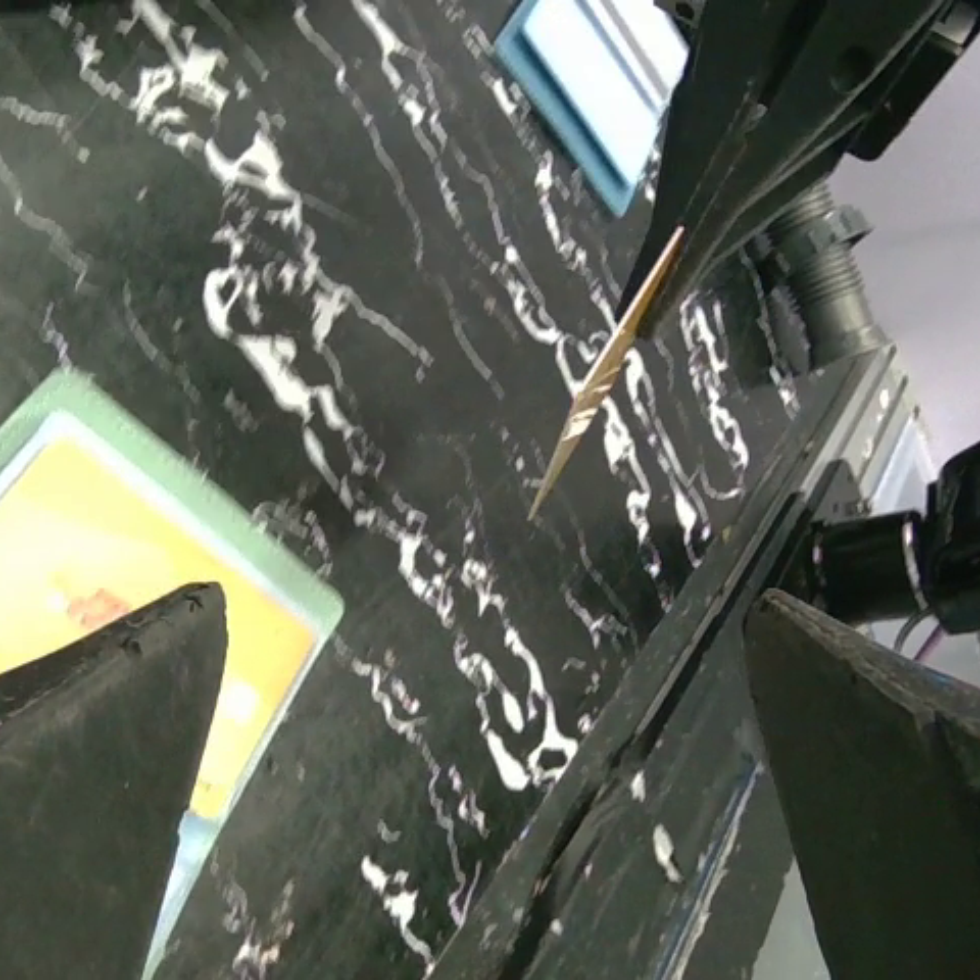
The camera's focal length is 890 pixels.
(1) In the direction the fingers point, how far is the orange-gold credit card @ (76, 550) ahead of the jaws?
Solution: The orange-gold credit card @ (76, 550): 3.9 cm.
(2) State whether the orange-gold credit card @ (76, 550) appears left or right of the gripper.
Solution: Left, that's it.
